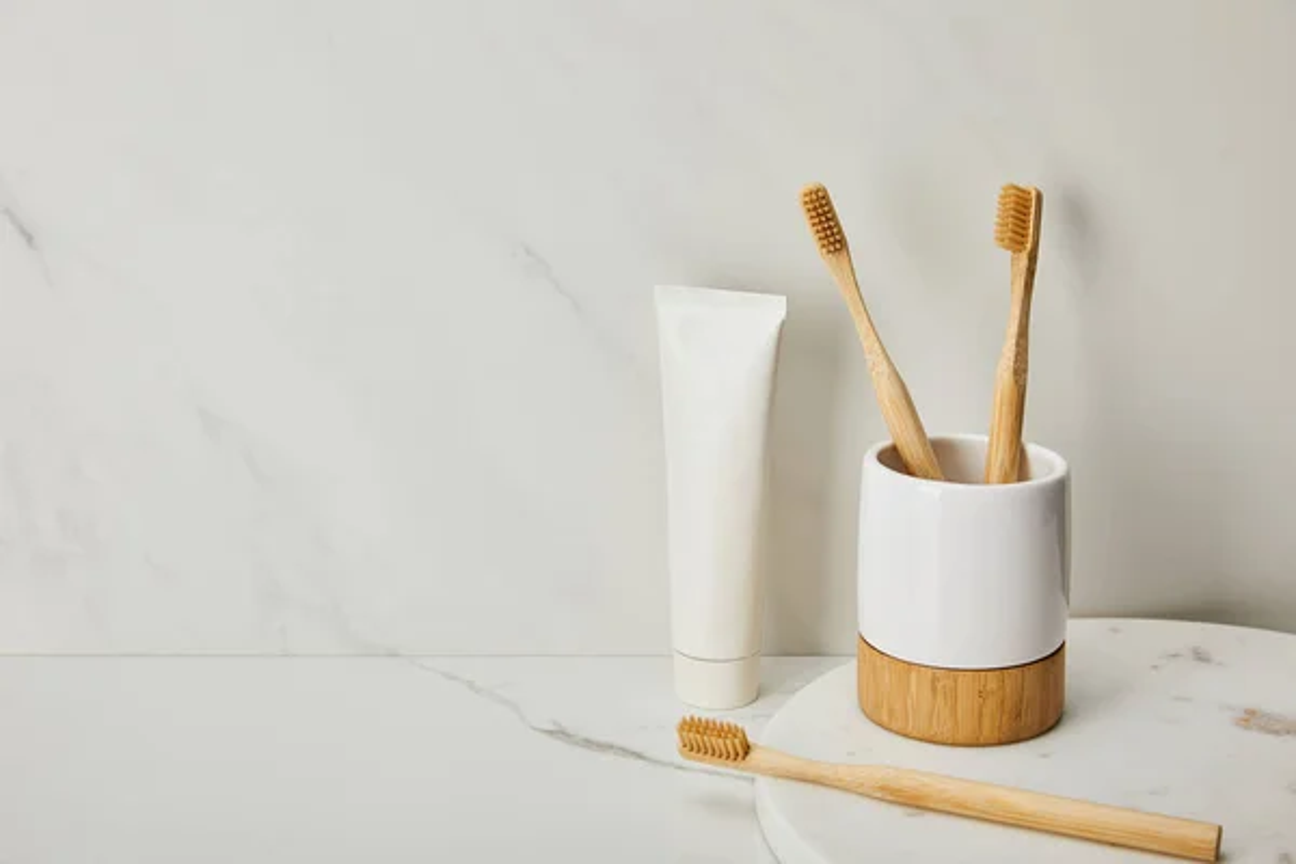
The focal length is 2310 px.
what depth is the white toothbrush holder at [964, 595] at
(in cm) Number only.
80.1
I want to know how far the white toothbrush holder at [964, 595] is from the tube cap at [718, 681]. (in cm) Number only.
12.2
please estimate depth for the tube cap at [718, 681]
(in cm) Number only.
88.2
